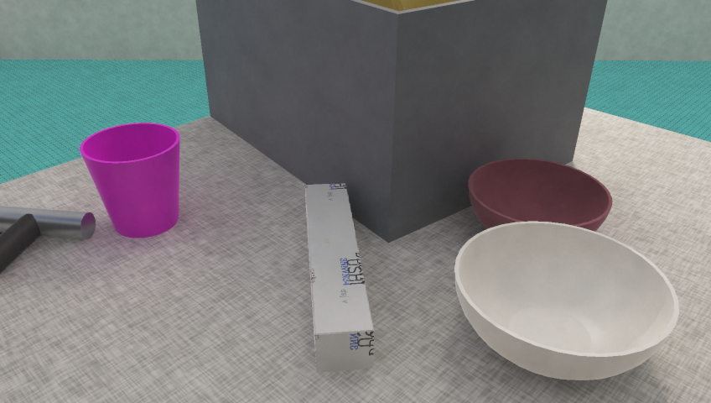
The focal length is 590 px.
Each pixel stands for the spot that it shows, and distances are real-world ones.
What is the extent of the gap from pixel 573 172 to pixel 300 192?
292mm

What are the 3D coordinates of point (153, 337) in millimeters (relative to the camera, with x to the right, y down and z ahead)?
(-159, 107, 468)

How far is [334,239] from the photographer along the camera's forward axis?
20.41 inches

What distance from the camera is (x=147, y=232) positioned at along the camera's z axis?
58.4 centimetres

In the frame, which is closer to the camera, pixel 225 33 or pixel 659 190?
pixel 659 190

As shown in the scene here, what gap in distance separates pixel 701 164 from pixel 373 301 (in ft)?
1.601

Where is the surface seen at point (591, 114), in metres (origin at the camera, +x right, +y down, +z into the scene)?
(0.347, -0.128, 0.870)

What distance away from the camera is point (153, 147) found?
2.010ft

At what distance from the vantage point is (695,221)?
620mm

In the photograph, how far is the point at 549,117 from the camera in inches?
26.19

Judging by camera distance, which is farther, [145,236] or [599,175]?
[599,175]

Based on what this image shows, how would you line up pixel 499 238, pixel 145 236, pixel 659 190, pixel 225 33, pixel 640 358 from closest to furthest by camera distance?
pixel 640 358 → pixel 499 238 → pixel 145 236 → pixel 659 190 → pixel 225 33

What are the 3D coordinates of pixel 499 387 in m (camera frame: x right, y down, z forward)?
(0.104, 0.134, 0.426)

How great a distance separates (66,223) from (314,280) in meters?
0.268

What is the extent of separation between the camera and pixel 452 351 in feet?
1.498

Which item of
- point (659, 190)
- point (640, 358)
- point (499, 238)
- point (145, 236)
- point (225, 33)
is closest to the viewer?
point (640, 358)

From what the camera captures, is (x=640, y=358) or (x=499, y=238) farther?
(x=499, y=238)

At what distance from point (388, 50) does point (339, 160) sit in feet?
0.487

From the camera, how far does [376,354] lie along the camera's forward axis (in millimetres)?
453

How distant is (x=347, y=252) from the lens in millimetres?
502

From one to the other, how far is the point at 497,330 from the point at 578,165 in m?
0.398

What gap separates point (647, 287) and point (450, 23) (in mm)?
268

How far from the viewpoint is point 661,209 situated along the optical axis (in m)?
0.640
